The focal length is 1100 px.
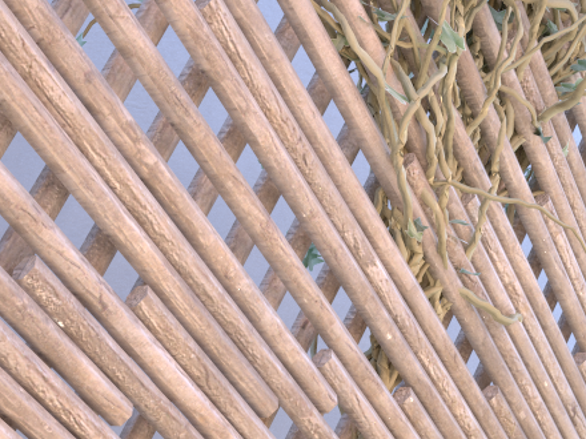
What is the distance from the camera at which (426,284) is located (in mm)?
1821

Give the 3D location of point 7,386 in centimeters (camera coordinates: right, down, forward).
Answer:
(-29, 15, 116)

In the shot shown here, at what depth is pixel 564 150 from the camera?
6.68 feet

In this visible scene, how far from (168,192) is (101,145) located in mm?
98

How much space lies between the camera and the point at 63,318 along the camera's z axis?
4.06 feet

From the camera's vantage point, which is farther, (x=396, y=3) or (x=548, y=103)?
(x=548, y=103)

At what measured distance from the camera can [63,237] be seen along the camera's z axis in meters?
1.25

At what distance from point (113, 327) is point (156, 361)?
0.21 ft

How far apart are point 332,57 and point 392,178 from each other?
175 millimetres

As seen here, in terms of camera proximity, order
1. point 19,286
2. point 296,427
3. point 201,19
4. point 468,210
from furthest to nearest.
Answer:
point 468,210 > point 296,427 > point 201,19 > point 19,286

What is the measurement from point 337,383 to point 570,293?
25.7 inches

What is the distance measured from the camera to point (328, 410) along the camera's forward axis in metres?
1.54

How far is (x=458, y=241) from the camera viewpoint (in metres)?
1.79

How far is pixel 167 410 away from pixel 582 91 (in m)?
0.86

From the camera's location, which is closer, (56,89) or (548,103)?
(56,89)

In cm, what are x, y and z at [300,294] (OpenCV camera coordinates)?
(1, 9, 152)

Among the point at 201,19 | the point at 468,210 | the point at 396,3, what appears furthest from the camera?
the point at 468,210

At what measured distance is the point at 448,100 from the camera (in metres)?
1.74

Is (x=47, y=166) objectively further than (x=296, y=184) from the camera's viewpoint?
No

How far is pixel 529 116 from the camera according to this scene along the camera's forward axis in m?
1.95

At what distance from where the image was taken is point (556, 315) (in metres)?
4.33

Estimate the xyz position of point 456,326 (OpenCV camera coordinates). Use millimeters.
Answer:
(547, 321, 3947)

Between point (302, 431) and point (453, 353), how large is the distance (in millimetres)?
344
